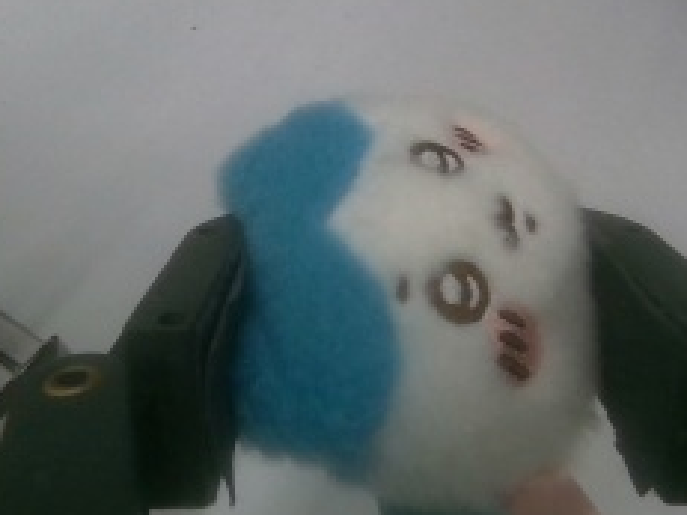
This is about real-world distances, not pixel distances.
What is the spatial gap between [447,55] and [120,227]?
5.65 inches

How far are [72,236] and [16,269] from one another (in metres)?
0.019

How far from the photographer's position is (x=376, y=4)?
264mm

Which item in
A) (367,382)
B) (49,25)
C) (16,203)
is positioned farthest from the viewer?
(49,25)

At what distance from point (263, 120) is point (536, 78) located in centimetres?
11.3

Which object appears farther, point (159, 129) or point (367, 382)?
point (159, 129)

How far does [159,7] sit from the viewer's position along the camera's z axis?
0.248 meters

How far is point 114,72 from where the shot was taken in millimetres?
233

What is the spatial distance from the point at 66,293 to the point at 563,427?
0.162 metres

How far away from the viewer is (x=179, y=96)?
232 millimetres

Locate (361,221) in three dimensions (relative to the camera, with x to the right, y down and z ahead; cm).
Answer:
(0.2, -0.4, 7.3)

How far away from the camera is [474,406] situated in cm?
7.2

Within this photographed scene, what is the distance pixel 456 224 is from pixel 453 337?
0.042 feet

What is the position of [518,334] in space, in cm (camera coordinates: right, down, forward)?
(2.0, 0.9, 7.4)

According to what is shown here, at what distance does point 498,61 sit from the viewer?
25.9 centimetres

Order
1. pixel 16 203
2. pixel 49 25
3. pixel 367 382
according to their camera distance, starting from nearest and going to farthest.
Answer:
pixel 367 382 → pixel 16 203 → pixel 49 25

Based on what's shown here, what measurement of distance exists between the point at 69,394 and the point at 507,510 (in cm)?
5.5

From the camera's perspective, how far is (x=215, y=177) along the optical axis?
22.1 cm

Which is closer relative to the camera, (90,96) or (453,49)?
(90,96)

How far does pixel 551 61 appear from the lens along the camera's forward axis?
263 millimetres

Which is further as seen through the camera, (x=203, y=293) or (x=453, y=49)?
(x=453, y=49)

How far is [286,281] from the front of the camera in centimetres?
7.7

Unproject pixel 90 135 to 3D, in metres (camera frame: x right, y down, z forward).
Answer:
(-0.087, -0.042, 0.221)
